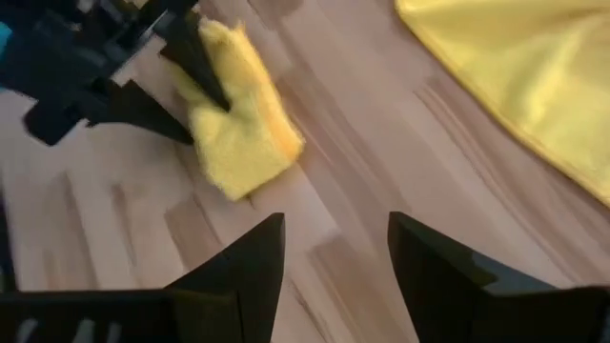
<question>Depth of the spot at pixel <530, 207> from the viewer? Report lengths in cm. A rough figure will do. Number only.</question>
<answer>20</answer>
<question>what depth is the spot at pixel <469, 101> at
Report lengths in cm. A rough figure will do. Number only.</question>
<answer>23</answer>
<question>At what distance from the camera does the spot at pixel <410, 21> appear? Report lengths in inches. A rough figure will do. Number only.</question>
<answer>10</answer>
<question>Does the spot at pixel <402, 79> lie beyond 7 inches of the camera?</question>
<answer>Yes</answer>
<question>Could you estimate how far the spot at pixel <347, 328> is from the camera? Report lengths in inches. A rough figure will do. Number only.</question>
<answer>9</answer>
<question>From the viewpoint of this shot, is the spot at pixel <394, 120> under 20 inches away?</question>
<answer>Yes</answer>
